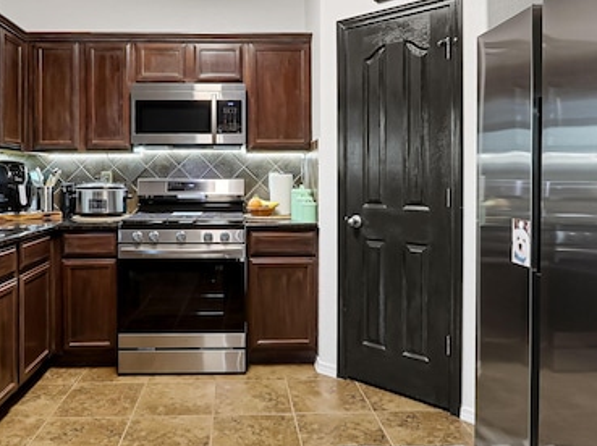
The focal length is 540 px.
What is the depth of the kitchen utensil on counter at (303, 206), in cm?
357.0
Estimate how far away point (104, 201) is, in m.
3.740
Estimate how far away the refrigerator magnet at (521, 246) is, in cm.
182.6
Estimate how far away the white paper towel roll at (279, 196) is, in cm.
390.8
